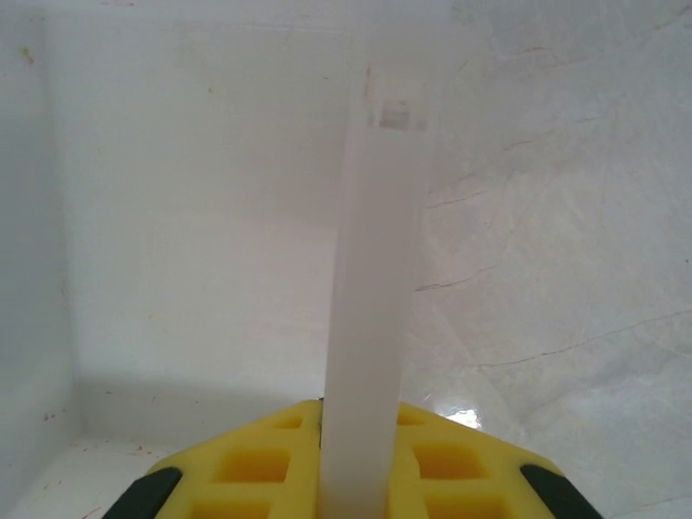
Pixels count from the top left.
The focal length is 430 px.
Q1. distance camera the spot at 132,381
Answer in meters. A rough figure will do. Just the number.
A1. 0.16

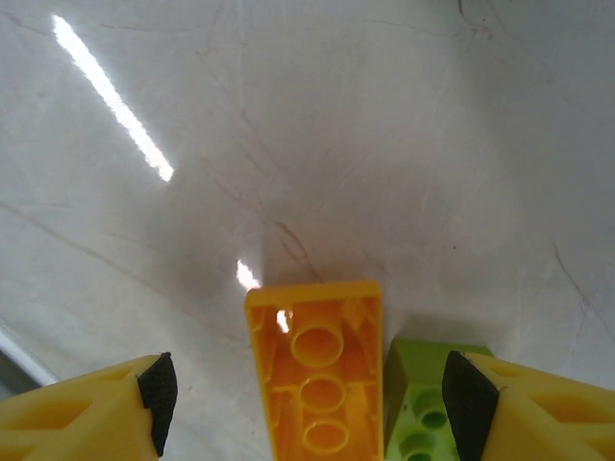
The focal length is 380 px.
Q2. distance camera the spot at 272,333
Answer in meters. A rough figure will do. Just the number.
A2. 0.09

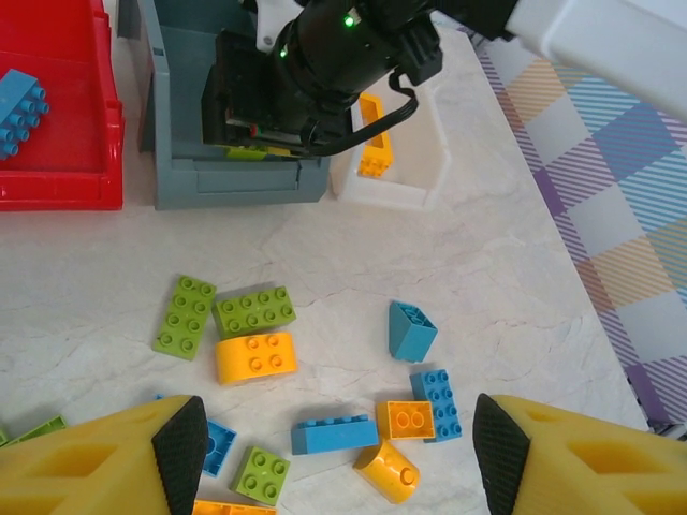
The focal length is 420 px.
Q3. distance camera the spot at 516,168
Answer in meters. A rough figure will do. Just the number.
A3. 0.66

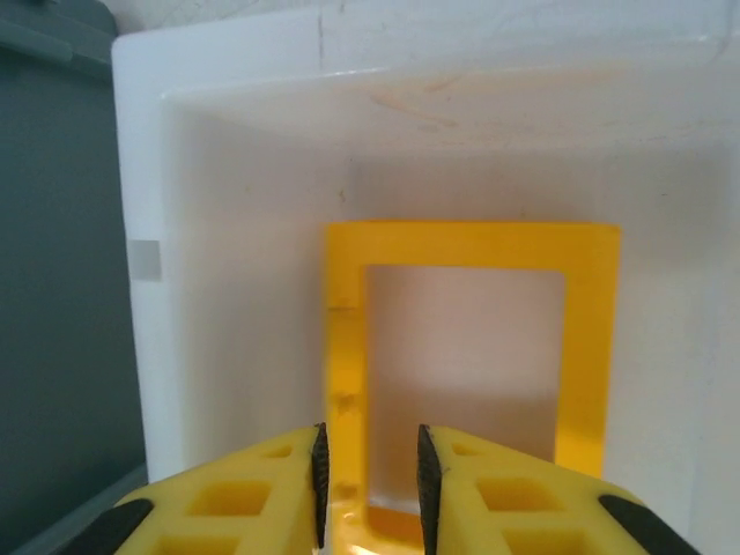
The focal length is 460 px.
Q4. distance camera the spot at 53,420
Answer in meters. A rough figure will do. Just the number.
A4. 0.12

